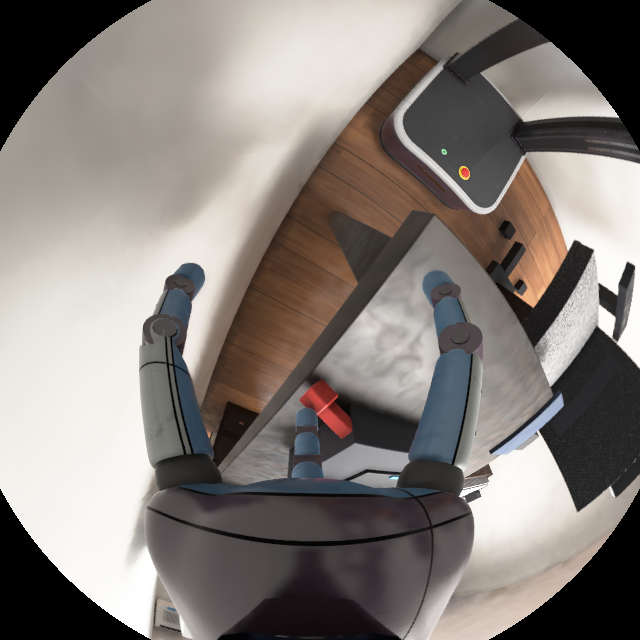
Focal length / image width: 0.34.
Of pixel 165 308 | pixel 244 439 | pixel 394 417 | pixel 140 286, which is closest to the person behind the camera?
pixel 165 308

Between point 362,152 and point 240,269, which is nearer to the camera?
point 240,269

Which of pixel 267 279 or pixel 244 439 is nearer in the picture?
pixel 244 439

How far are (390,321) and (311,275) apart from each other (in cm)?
79.7

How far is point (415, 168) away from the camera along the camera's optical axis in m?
0.578

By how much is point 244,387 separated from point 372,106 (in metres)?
1.640

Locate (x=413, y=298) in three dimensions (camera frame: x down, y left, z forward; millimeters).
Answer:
(-16, -71, 156)

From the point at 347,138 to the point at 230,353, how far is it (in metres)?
1.201

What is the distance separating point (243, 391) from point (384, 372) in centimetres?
133.0

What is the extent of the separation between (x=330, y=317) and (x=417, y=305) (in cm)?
88.4

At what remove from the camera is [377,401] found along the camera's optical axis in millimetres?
217

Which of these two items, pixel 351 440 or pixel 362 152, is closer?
pixel 351 440

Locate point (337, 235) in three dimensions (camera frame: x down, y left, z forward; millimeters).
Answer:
(-189, -39, 463)

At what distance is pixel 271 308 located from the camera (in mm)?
1014

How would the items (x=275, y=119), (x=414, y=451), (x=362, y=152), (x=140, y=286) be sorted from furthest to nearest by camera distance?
1. (x=362, y=152)
2. (x=275, y=119)
3. (x=140, y=286)
4. (x=414, y=451)

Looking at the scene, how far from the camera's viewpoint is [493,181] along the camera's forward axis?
18.80 inches

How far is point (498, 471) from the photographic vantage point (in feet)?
7.216

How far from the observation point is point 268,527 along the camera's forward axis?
1.8cm

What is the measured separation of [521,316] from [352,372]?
906mm

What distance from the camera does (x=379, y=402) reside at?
0.717 feet

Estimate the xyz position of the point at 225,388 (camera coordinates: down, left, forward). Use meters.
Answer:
(0.457, 0.631, 1.313)

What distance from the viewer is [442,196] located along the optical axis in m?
0.642

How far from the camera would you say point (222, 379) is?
1.268 meters
